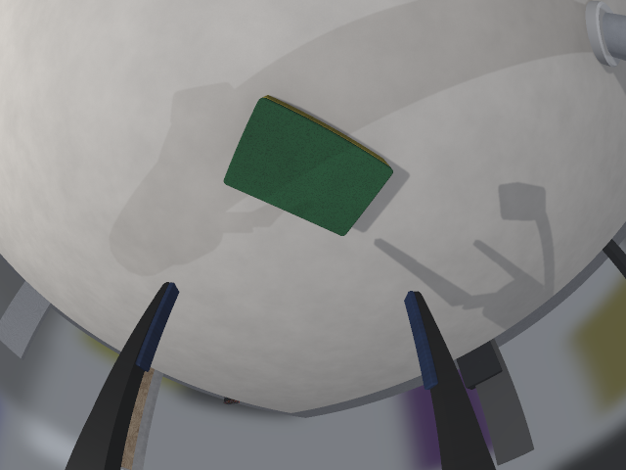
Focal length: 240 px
Input: How far is the sponge @ (305, 166) from where the picture was taken? Tell me briefly.
Output: The sponge @ (305, 166) lies at roughly 17.0 centimetres from the camera.
Input: What's the range from the camera to the surface at (247, 356)? Answer in a sentence.
Output: From where the picture was taken, the surface at (247, 356) is about 41.1 centimetres away.
Input: What's the distance to the surface at (362, 3) from the camera position? Answer in a sentence.
Output: By my estimate, the surface at (362, 3) is 11.6 centimetres from the camera.
Input: Quick one: depth of the surface at (139, 154)? Answer in a sentence.
Output: By my estimate, the surface at (139, 154) is 17.8 centimetres from the camera.
Input: Between the surface at (344, 5) and the sponge @ (305, 166), what's the distance? Answer in a sentence.
Output: The vector from the surface at (344, 5) to the sponge @ (305, 166) has a length of 12.9 centimetres.
Input: is the surface at (321, 383) behind the surface at (425, 95) depth-wise
(yes/no)
Output: Yes.
Input: What's the z-distance of the surface at (344, 5) from the camera? Tell me briefly.
Output: The surface at (344, 5) is at a depth of 11.8 centimetres.
